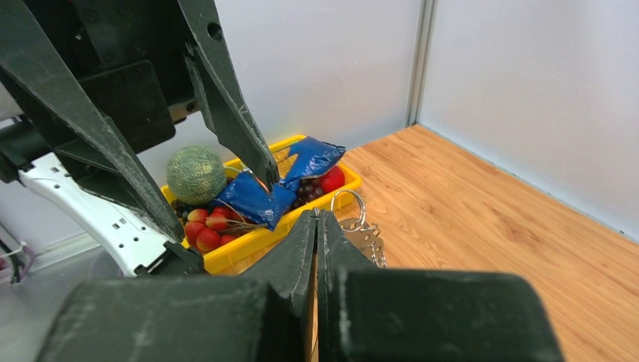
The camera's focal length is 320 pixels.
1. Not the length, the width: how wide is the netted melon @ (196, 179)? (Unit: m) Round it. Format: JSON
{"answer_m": 0.10}
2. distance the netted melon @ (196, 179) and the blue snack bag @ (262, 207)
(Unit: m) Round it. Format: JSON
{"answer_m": 0.14}
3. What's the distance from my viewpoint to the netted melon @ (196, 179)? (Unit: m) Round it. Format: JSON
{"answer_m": 0.60}
